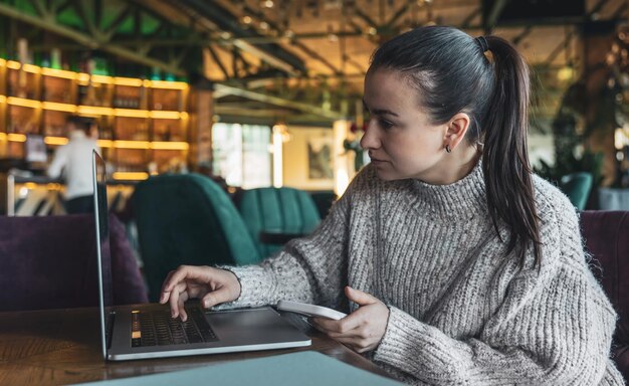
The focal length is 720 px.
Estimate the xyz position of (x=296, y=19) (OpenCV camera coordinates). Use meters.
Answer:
(-0.26, -2.57, 10.69)

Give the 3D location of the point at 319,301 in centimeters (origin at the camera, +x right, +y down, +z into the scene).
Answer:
(1, 22, 147)

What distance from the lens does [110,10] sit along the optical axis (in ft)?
33.0

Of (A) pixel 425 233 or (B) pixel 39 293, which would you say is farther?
(B) pixel 39 293

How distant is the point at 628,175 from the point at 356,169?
3.99 meters

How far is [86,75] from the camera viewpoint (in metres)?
10.4

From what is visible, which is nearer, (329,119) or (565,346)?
(565,346)

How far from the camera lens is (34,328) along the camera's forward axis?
44.3 inches

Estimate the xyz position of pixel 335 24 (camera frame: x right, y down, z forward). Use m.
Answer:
(0.32, -2.57, 11.05)

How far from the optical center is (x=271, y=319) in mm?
1111

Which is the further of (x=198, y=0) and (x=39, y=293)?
(x=198, y=0)

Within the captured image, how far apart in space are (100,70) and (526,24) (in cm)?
658

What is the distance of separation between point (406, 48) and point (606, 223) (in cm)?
55

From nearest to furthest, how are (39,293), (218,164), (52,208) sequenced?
(39,293) → (52,208) → (218,164)

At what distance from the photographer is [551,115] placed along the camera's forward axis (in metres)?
23.0

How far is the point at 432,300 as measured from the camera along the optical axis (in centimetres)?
126

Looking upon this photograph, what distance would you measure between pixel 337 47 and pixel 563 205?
12110 millimetres

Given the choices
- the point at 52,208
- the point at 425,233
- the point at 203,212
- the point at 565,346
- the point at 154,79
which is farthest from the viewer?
the point at 154,79

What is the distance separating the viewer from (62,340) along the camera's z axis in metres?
1.03

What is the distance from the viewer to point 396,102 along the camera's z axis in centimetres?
118

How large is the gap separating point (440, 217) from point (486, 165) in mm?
133

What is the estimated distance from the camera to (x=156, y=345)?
2.97ft

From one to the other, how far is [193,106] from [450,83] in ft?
37.1
